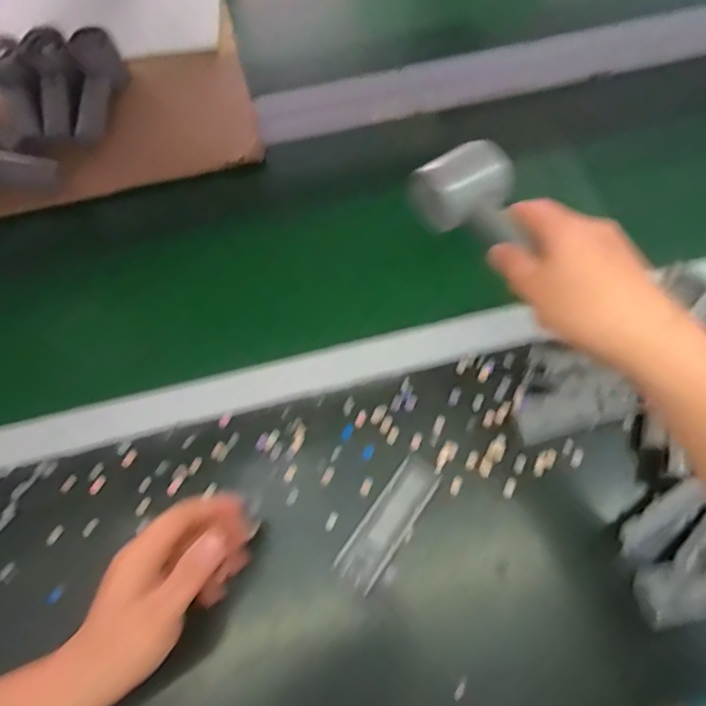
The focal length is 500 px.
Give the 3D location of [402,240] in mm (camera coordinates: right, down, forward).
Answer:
(52, -117, 525)

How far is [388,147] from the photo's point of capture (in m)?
0.635

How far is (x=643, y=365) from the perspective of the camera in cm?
29.1

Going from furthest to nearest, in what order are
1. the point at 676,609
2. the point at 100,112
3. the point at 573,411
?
the point at 100,112 > the point at 573,411 > the point at 676,609

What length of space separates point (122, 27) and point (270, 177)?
427 millimetres

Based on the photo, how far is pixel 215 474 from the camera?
17.46 inches

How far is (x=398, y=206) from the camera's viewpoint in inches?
20.23

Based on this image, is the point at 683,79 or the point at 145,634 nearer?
the point at 145,634

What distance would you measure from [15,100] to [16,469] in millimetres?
511

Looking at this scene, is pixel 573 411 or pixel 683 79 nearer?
pixel 573 411

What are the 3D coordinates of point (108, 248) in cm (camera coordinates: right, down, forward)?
(-30.7, -13.2, 63.5)

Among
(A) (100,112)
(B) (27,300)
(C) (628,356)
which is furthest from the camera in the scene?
(B) (27,300)

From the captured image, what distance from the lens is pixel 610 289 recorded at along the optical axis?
292 millimetres

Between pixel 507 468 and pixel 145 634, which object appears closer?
pixel 145 634

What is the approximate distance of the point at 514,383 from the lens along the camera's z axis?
46.6cm

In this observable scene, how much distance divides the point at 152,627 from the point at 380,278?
0.373 meters

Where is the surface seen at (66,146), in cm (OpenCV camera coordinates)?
(-34.9, -25.1, 61.4)

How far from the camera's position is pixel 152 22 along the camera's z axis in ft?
2.671

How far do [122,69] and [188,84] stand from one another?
0.080 meters

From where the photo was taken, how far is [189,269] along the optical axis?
610mm

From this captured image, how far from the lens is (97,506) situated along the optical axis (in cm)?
43.4

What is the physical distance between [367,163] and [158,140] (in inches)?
11.10

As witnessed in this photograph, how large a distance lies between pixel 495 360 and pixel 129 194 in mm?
466
